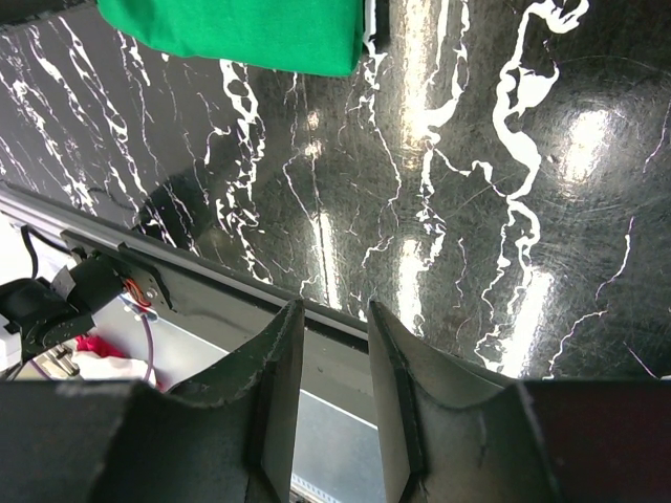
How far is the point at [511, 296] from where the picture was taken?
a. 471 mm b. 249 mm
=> b
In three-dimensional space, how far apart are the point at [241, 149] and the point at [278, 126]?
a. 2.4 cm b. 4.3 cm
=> b
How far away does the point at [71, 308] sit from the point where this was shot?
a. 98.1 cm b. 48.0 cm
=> b
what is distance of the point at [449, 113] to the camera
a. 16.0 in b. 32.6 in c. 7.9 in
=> c
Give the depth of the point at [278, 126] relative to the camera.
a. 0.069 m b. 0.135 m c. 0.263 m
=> c
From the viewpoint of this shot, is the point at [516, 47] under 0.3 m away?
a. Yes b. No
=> a
